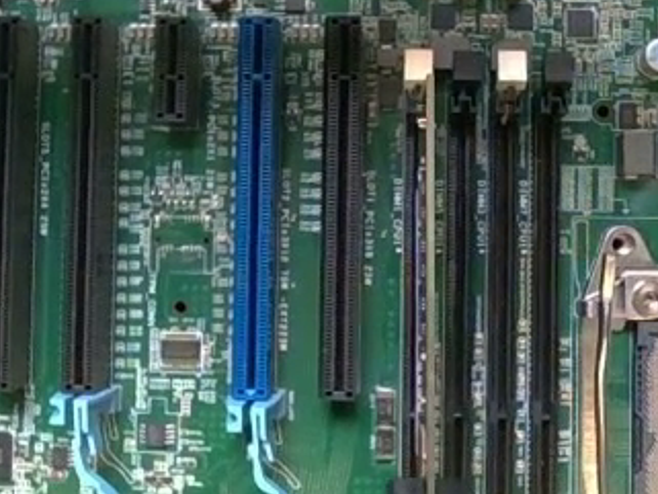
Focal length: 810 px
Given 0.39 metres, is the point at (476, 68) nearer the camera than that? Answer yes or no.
yes
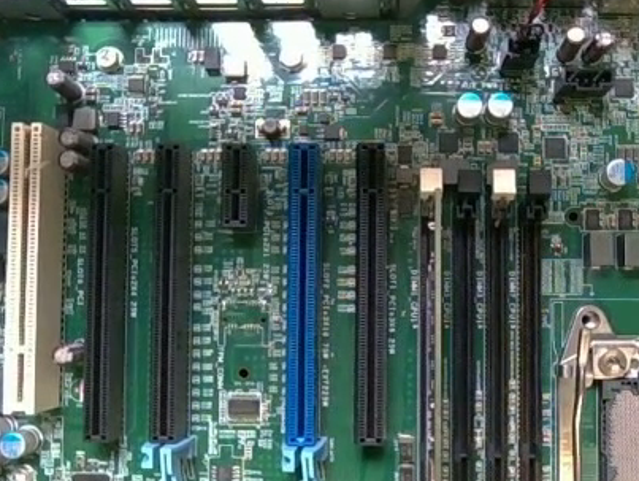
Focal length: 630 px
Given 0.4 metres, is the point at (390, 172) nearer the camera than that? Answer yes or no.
yes
